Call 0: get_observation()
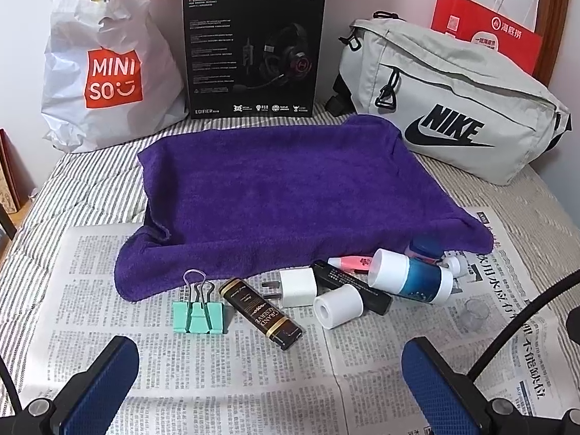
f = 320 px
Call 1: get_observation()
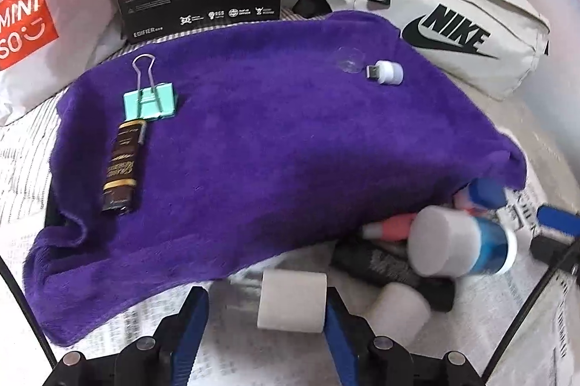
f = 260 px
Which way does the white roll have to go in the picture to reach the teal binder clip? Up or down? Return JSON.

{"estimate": "up"}

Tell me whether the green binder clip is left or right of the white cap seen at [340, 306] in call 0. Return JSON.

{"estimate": "left"}

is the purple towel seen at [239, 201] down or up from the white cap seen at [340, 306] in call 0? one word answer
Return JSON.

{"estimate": "up"}

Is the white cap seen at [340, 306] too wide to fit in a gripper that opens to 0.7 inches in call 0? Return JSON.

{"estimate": true}

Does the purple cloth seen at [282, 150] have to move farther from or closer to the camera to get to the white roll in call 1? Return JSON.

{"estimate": "closer"}

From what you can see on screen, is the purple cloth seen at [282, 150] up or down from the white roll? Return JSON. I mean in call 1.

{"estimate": "up"}

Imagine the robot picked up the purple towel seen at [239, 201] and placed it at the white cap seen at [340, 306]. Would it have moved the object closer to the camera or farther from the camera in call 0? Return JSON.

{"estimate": "closer"}

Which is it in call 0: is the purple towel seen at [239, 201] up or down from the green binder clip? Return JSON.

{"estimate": "up"}

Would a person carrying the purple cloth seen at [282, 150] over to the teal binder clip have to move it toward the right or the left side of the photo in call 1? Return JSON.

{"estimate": "left"}

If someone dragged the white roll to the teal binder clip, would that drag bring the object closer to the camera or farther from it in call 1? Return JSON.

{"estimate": "farther"}

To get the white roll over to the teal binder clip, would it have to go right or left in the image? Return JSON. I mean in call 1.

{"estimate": "left"}

